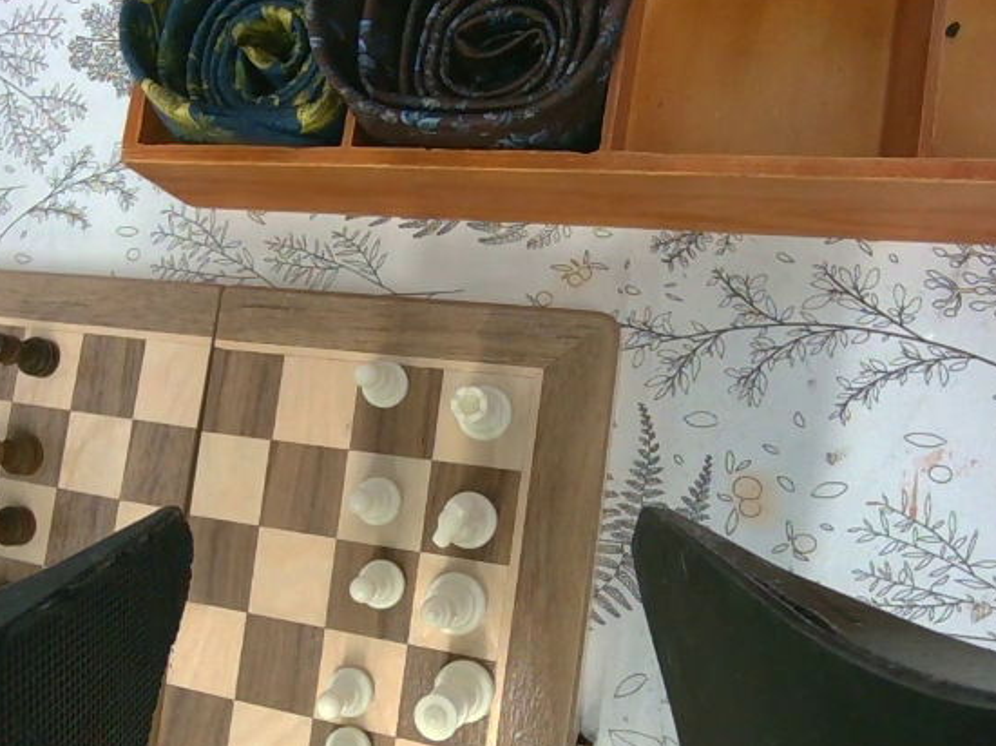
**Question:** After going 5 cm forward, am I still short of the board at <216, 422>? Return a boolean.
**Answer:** true

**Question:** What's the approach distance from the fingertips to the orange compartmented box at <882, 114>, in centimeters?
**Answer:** About 15.8 cm, forward only.

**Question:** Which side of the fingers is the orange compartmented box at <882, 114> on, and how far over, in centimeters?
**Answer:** 15.1 cm to the right.

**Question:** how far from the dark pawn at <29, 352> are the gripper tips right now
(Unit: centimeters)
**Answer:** 22.1 cm from the fingertips.

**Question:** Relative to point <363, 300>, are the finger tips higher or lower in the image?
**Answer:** The finger tips are lower in the image.

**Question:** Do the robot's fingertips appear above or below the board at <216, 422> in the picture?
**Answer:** In the picture, the robot's fingertips are below the board at <216, 422>.

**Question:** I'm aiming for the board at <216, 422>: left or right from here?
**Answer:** Left!

